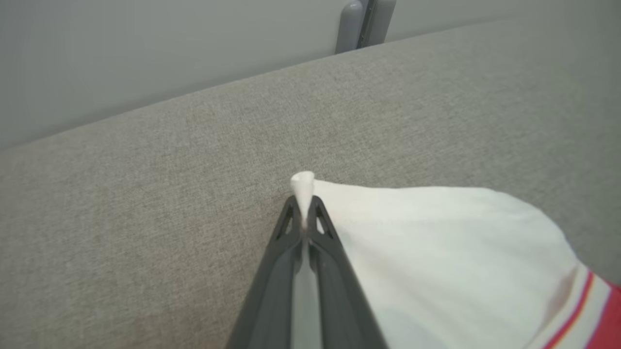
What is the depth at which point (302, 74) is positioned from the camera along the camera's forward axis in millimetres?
192

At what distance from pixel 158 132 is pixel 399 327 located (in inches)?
7.21

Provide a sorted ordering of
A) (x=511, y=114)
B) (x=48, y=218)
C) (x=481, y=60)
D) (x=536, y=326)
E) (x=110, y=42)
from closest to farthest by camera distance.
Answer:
1. (x=536, y=326)
2. (x=48, y=218)
3. (x=511, y=114)
4. (x=481, y=60)
5. (x=110, y=42)

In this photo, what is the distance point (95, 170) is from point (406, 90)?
22.1 centimetres

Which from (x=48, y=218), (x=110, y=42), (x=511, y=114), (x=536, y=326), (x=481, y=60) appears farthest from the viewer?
(x=110, y=42)

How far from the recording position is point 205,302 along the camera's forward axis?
11.1cm

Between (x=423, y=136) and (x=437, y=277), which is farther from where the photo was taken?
(x=423, y=136)

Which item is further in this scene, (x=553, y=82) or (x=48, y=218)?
(x=553, y=82)

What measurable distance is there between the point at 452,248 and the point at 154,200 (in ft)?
0.541

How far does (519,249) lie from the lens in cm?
12.0

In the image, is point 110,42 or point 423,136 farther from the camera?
point 110,42

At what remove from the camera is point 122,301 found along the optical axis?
4.36 inches

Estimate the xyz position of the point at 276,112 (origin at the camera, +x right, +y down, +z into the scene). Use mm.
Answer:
(-23, -40, 170)

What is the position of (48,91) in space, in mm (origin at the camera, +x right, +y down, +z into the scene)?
(-365, -109, 315)

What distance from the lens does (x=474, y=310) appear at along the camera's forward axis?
0.354ft

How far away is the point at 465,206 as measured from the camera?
130 millimetres

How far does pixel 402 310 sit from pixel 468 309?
3.1 cm

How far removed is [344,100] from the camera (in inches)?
6.95

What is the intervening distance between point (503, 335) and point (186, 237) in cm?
16.0

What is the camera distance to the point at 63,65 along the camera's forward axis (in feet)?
0.970

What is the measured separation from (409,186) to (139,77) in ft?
1.345

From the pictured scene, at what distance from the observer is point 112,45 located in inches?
11.83

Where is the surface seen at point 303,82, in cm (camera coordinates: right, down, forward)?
(-0.4, -6.8, 18.7)
